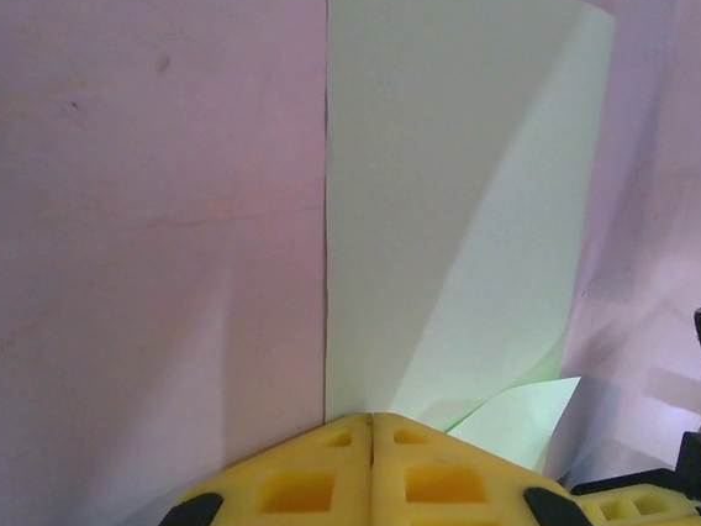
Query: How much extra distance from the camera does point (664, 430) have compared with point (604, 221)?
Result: 15.6 centimeters
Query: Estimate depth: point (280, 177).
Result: 7.1 centimeters
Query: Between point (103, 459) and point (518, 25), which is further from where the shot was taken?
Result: point (518, 25)
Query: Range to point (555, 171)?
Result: 13.3 centimeters
